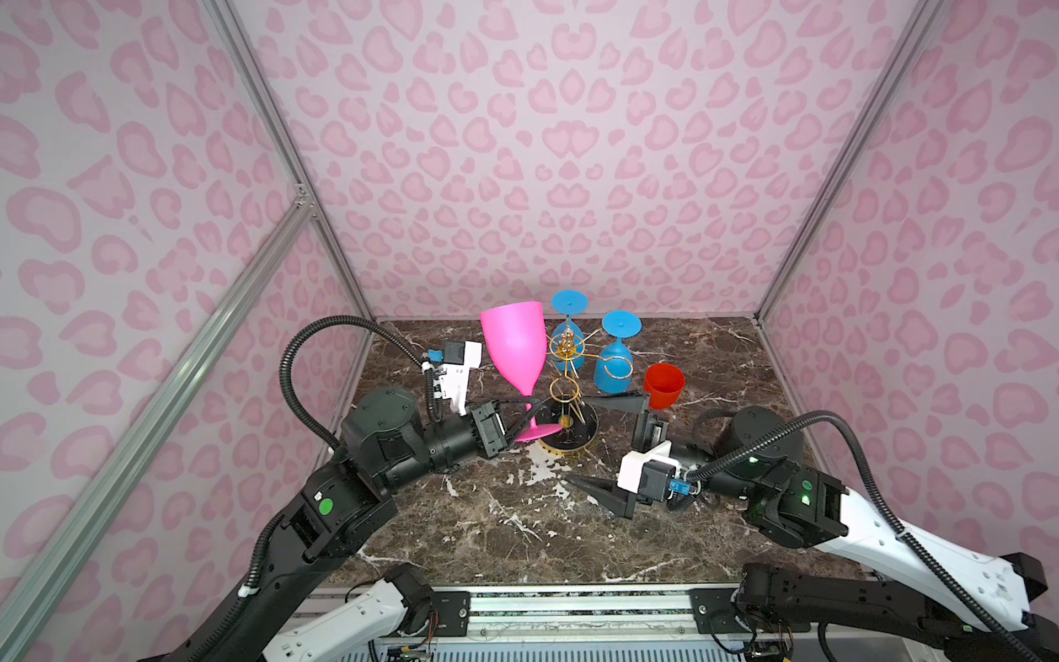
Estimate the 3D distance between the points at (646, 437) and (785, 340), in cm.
89.4
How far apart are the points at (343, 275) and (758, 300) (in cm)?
118.9
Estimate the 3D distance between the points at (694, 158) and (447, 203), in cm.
57.7
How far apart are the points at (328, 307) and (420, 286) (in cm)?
24.4
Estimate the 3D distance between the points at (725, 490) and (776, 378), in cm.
76.0
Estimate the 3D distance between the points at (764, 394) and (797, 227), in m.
0.43
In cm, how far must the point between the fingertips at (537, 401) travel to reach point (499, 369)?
6.6
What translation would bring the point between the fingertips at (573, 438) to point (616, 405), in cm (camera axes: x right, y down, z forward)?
4.7, -4.4, -3.0
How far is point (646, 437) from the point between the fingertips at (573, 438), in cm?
8.8
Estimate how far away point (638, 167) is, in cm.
93.8
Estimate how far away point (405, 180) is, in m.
0.95
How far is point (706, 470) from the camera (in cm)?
46.6
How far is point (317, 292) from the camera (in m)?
1.02
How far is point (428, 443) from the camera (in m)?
0.46
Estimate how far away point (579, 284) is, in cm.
117.9
